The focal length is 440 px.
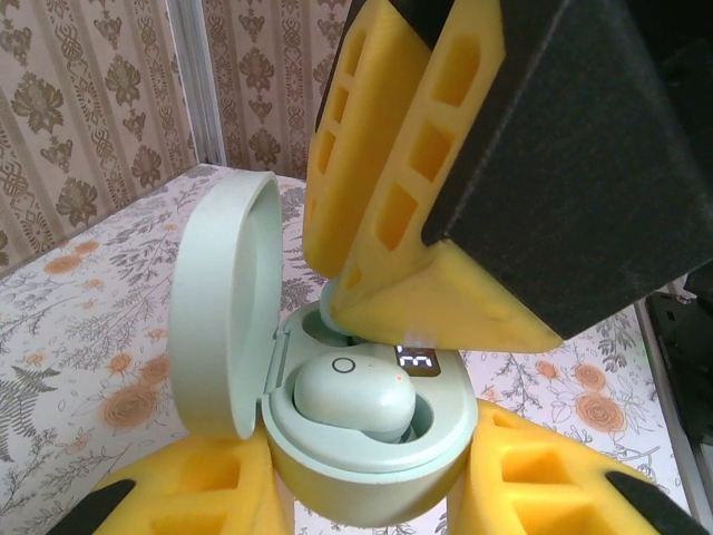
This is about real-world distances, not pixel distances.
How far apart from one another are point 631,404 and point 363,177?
392 millimetres

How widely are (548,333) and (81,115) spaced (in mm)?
713

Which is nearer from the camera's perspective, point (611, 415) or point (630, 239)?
point (630, 239)

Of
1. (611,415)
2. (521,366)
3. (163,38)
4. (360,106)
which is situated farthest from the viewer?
(163,38)

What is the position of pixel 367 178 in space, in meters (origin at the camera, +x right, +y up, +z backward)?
(0.002, 0.020, -0.099)

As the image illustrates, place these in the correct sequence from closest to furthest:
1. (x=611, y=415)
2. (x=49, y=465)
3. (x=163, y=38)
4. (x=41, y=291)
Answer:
1. (x=49, y=465)
2. (x=611, y=415)
3. (x=41, y=291)
4. (x=163, y=38)

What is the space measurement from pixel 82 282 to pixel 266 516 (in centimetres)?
54.0

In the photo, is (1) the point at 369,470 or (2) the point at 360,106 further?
(2) the point at 360,106

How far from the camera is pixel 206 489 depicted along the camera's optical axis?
6.9 cm

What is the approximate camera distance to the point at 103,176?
654 millimetres

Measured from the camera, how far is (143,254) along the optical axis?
21.78 inches

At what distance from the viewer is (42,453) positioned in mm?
329

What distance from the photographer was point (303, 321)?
9.6 cm

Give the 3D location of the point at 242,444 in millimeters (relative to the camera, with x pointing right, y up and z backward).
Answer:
(-19, -28, -70)

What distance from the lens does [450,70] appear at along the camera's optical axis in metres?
0.063

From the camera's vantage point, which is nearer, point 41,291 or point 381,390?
point 381,390

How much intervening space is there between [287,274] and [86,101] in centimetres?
39.1

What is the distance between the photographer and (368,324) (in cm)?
8.0

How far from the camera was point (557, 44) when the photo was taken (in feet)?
0.151

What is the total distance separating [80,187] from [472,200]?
2.341 feet

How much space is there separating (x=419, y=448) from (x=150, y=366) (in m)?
0.398

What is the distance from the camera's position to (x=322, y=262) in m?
0.108

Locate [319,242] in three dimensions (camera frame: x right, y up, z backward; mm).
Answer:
(-10, 6, -105)
